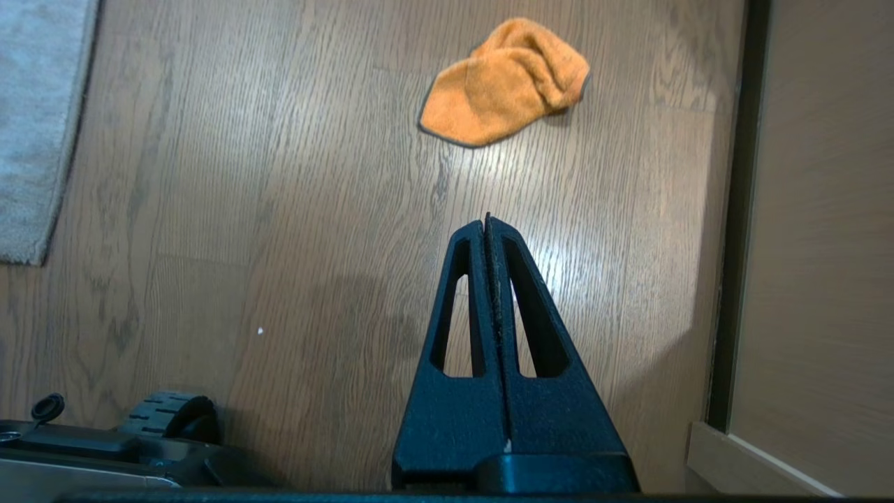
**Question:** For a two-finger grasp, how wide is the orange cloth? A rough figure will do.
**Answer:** 12 cm.

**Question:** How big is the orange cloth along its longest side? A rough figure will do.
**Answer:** 20 cm.

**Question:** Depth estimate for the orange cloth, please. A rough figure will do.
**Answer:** 59 cm.

